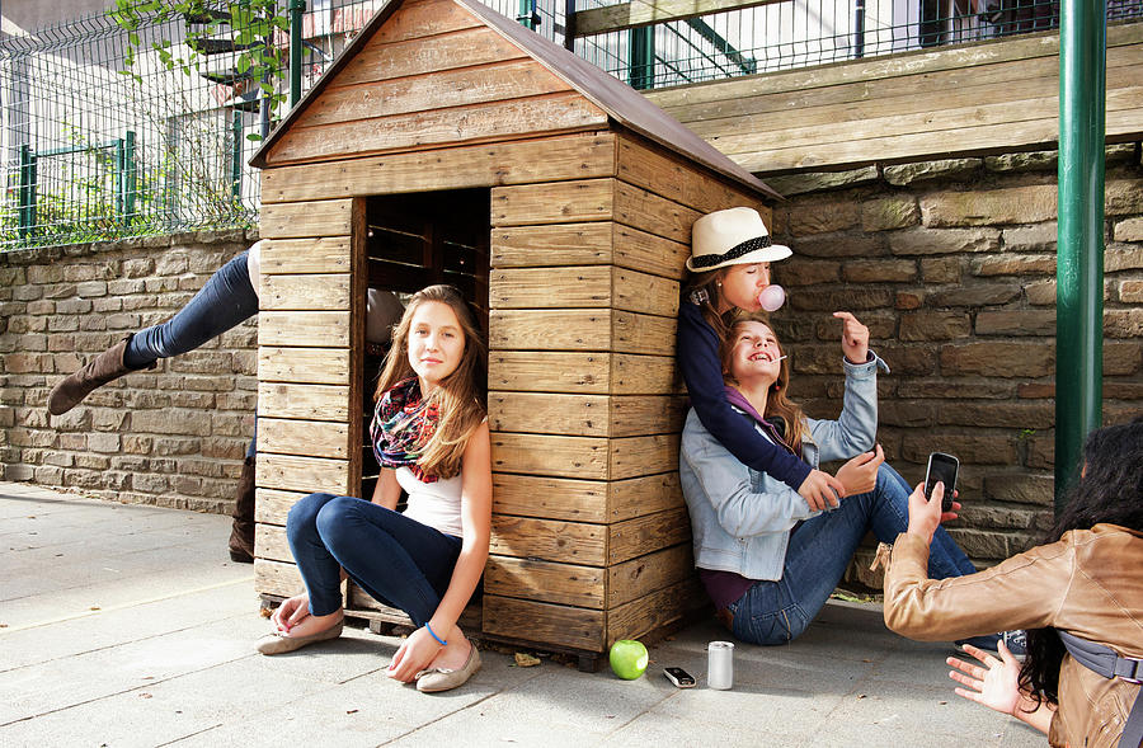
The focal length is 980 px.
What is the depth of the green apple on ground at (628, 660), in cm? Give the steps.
Edge pixels: (628, 639), (628, 680)
Actual span: about 14.2 cm
Span in the image = 680 - 639 = 41 px
Depth = focal length * actual span / span in the image = 980 * 14.2 / 41 = 339.4 cm
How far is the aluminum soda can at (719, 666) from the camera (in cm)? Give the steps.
Edge pixels: (721, 640), (720, 691)
Actual span: about 17.0 cm
Span in the image = sqrt((721 - 720)^2 + (691 - 640)^2) = 51 px
Depth = focal length * actual span / span in the image = 980 * 17.0 / 51 = 326.7 cm
